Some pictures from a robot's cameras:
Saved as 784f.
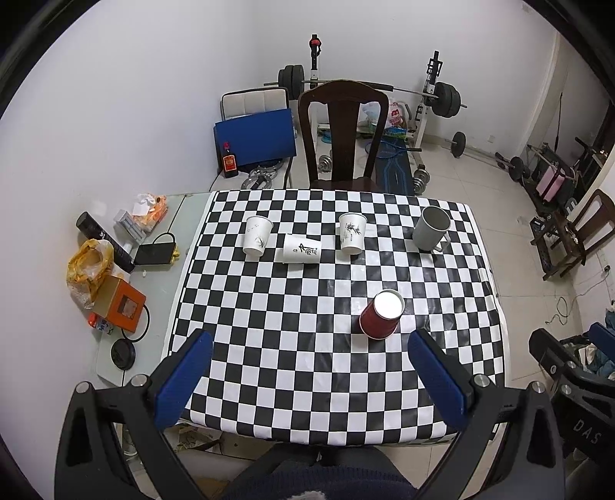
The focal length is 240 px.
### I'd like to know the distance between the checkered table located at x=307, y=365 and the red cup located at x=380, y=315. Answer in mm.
Around 183 mm.

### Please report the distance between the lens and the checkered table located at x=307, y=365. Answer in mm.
That's 450 mm.

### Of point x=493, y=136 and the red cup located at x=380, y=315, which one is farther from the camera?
Point x=493, y=136 is deeper.

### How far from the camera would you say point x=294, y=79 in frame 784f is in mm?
It's about 1366 mm away.

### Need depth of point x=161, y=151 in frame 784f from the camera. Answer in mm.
About 713 mm from the camera.

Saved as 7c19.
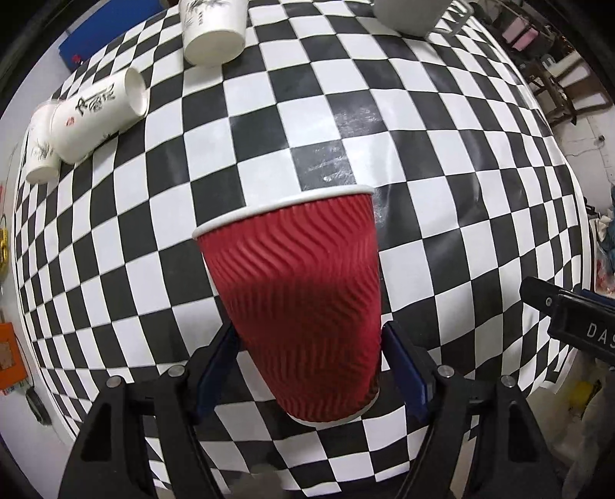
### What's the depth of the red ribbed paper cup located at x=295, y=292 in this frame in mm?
About 74 mm from the camera.

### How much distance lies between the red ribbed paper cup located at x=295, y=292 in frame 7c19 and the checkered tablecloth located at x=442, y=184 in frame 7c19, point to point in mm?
Around 123 mm.

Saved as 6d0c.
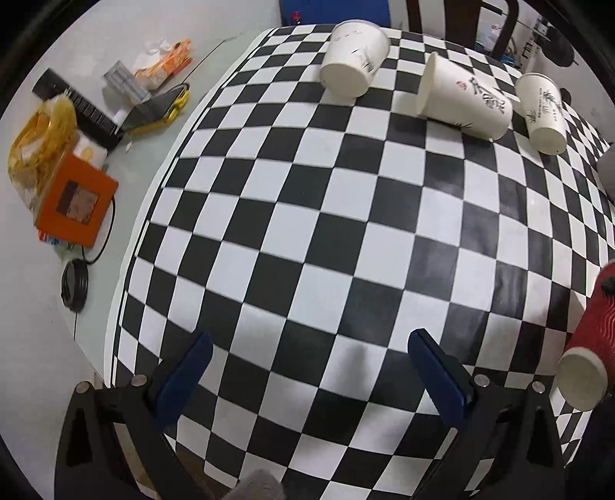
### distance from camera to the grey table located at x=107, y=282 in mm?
223 mm from the camera.

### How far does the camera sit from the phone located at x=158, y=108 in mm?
It's about 249 mm away.

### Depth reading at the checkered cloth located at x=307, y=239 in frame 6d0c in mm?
Depth: 178 mm.

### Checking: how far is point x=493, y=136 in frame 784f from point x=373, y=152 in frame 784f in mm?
Roughly 2028 mm.

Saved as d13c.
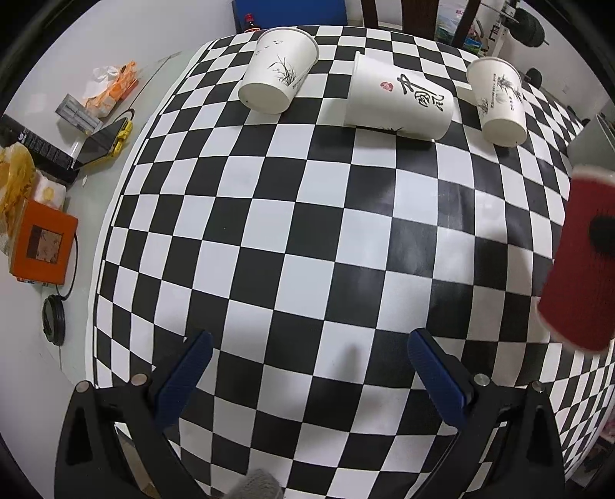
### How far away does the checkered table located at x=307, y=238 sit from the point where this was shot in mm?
Estimated at 175 mm.

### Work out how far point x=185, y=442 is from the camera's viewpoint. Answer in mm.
It's roughly 155 mm from the lens.

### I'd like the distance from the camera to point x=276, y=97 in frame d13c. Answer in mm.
175 mm from the camera.

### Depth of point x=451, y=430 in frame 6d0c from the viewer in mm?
Looks like 122 mm.

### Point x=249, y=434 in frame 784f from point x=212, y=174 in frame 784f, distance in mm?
About 1231 mm apart.

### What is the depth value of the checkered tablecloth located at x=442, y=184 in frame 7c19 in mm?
Looks like 131 mm.

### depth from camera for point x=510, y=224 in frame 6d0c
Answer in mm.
It's 146 mm away.

